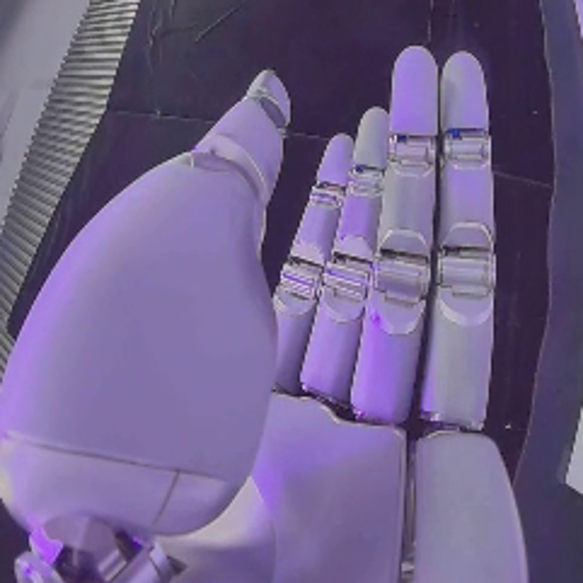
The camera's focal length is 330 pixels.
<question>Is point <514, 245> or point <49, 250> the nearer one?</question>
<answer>point <514, 245></answer>
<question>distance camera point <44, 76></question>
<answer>42.2 inches</answer>
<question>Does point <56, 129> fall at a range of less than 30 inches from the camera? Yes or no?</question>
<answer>no</answer>
